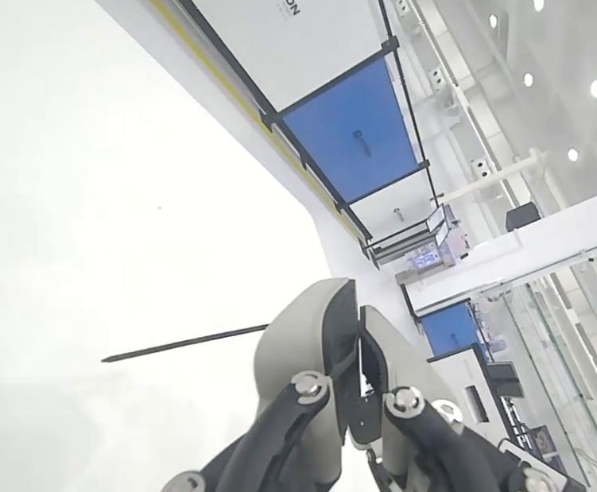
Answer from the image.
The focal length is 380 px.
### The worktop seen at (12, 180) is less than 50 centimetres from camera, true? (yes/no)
Yes.

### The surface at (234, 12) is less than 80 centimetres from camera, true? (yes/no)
No.

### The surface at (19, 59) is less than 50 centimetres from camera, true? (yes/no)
Yes.

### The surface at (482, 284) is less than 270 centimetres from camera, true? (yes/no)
No.

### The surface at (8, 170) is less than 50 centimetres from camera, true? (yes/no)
Yes.

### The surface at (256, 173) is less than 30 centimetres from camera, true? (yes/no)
No.

